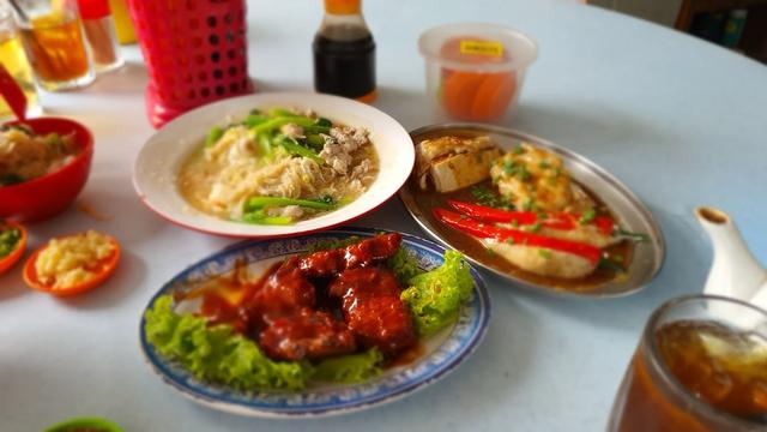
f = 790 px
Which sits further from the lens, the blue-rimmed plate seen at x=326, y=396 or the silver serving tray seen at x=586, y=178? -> The silver serving tray.
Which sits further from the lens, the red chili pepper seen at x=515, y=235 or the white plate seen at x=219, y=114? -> The white plate.
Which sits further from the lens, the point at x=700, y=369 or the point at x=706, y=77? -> The point at x=706, y=77.
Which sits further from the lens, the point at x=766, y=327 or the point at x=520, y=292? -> The point at x=520, y=292.
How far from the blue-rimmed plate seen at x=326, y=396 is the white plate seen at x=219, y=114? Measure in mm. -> ~348 mm.
